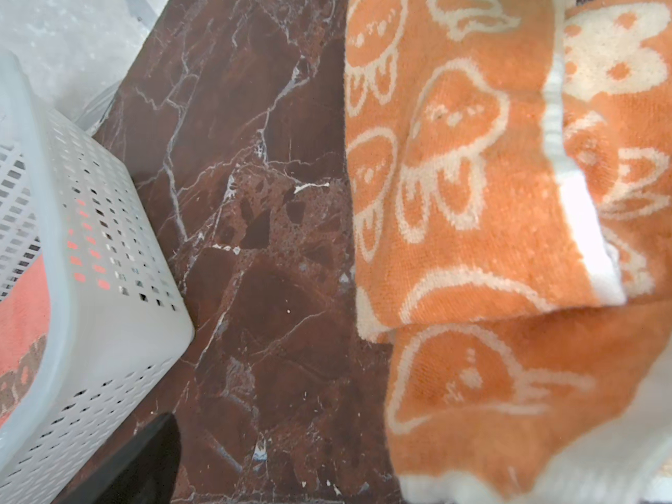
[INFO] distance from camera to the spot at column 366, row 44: 188mm
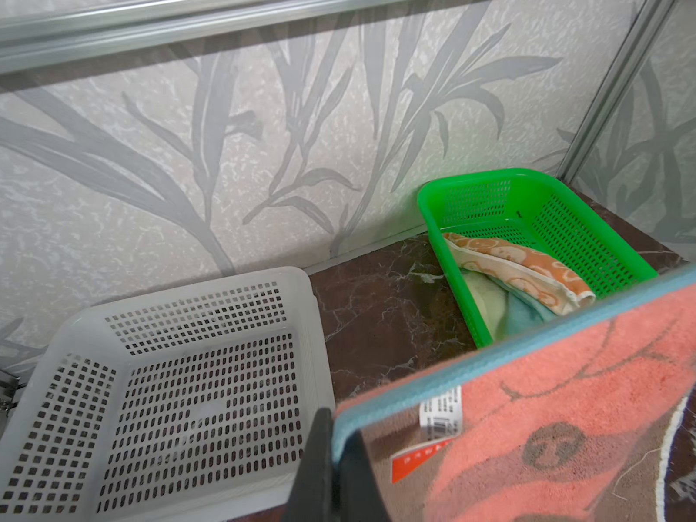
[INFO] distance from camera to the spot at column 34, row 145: 307mm
